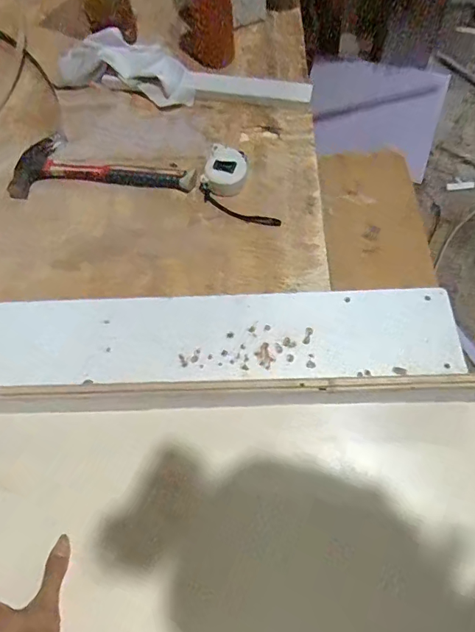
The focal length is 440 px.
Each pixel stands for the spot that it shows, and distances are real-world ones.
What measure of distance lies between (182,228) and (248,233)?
9.6cm

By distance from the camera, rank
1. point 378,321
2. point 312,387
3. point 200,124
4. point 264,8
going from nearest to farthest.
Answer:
point 312,387 < point 378,321 < point 200,124 < point 264,8

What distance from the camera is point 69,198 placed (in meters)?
0.68

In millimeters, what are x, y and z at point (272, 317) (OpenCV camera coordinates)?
(43, 2, 545)

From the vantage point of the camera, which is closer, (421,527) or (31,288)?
(421,527)

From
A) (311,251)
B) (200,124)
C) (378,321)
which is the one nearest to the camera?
(378,321)

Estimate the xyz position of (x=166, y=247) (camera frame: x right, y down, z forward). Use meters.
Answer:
(-0.100, -0.096, 0.625)

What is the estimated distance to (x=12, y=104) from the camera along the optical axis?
0.79m

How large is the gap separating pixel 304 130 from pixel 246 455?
505mm

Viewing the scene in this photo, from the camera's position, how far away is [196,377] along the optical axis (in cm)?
51.3

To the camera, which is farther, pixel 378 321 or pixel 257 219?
pixel 257 219

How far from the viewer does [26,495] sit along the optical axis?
0.50 m

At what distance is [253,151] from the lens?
693 millimetres

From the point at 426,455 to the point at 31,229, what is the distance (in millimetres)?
620

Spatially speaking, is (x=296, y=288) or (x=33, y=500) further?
(x=296, y=288)

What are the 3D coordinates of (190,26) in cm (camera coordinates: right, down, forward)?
(-9.1, -55.8, 85.1)

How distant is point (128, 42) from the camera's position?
0.81 metres

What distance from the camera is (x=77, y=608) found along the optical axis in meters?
0.42

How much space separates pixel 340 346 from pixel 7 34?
2.912 ft

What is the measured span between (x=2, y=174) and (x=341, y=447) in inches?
25.58

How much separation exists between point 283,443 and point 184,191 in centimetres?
39.2

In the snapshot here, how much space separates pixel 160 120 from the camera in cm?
75.2

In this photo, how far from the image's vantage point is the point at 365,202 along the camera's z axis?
638mm
